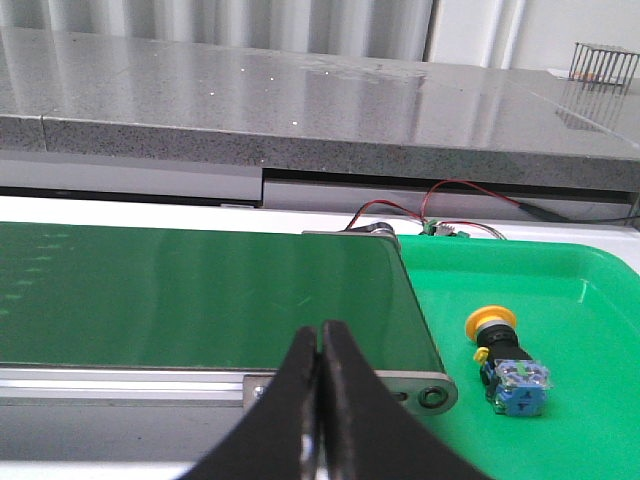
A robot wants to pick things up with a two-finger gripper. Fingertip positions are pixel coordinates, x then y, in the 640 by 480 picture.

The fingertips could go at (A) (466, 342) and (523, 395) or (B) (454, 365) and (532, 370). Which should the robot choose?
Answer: B

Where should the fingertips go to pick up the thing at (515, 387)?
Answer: [[447, 378], [551, 373]]

